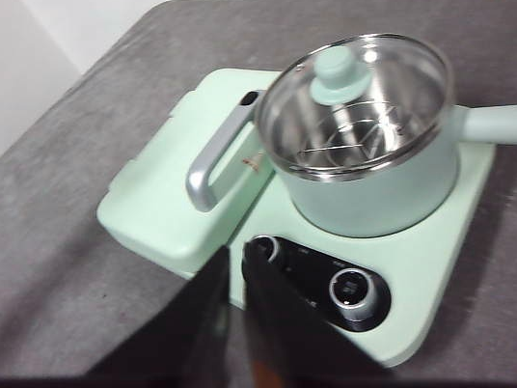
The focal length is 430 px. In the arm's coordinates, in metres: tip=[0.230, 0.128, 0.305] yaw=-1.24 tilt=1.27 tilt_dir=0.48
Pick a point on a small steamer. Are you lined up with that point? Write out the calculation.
Small steamer: pixel (367, 142)
Spot straight below the gripper: below the picture
Gap right in the picture: about 0.047 m
Gap up in the picture: about 0.227 m
Picture right, in the arm's axes = (cos(yaw), sin(yaw)) = (cos(-1.24), sin(-1.24)) = (0.325, -0.946)
Picture up, in the arm's axes = (-sin(yaw), cos(yaw)) = (0.946, 0.325)
Move = gap right * picture right + gap up * picture up = 0.047 * (0.325, -0.946) + 0.227 * (0.946, 0.325) = (0.230, 0.029) m
Target = tip + move = (0.230, 0.128) + (0.230, 0.029) = (0.460, 0.157) m
Length of the move = sqrt(0.230^2 + 0.029^2) = 0.232 m
Lined up (within 0.02 m)? 0.232 >= 0.02, so no
